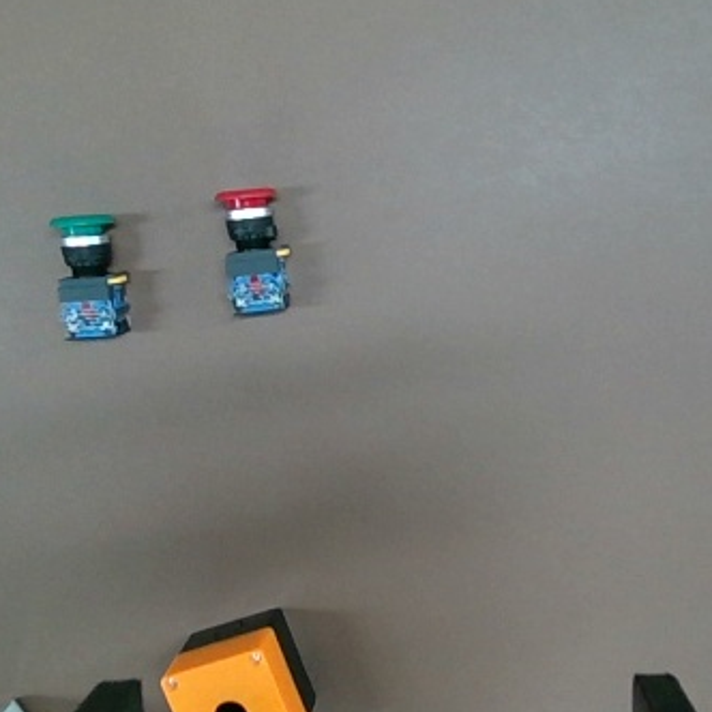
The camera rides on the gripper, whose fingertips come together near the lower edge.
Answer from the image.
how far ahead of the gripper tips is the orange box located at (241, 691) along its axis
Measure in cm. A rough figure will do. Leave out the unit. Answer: 35
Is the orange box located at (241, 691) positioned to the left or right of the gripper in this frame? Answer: left
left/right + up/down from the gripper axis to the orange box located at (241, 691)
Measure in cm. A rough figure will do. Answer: left by 12; down by 18
